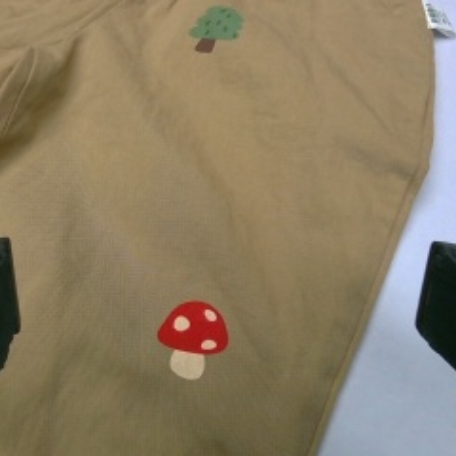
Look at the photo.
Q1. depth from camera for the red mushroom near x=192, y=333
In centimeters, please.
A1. ~14.4 centimeters

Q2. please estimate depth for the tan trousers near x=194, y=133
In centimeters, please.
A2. ~19.7 centimeters

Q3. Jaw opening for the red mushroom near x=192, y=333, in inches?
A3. ~1.0 inches

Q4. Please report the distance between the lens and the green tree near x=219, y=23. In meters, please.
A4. ~0.231 meters

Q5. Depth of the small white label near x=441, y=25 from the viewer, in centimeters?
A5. ~22.6 centimeters

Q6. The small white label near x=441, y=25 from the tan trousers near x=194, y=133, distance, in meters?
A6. ~0.156 meters

